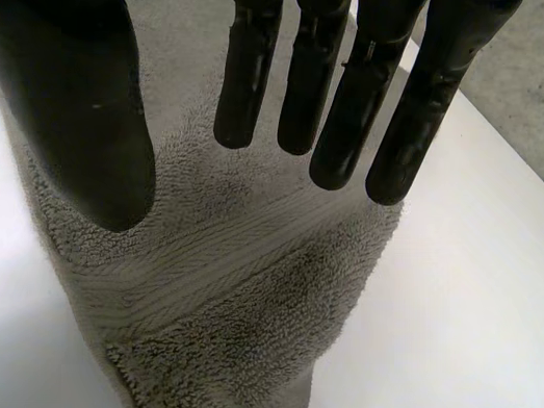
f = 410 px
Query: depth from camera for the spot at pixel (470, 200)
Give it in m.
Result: 0.440 m
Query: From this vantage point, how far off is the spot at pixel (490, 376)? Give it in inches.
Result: 12.2 in
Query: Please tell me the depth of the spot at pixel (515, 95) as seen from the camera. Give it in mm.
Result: 587 mm
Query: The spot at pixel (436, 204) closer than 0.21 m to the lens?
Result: no
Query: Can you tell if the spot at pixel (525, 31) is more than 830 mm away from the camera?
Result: no
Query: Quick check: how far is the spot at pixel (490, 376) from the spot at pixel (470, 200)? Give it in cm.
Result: 19.3 cm
